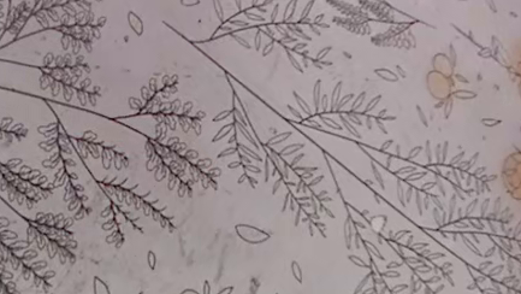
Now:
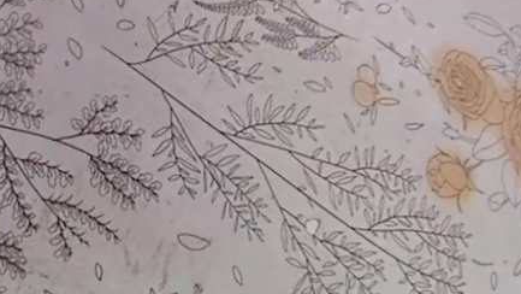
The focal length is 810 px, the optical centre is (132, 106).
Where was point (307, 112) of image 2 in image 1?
[377, 102]
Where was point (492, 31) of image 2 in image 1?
out of view
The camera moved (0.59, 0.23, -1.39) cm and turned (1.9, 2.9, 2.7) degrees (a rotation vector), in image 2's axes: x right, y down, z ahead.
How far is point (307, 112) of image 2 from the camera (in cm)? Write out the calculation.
In image 1: (377, 102)
Lens distortion: small
With the camera's turn undone = (377, 102) rotated by (-1.9, -2.9, -2.7) degrees = (333, 118)
Shift in x = 333 - 307 = 26 px
Pixels from centre = 333 - 132 = 201 px
Depth = (focal length * move right - pixels from centre * move ahead) / shift = (810 * 0.59 - 201 * (-1.39)) / 26 = (477.9 - (-279.39)) / 26 = 757.29 / 26 = 29.1 cm
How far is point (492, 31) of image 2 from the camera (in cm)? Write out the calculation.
In image 1: out of view, so can't triangulate
Depth: about 34.3 cm
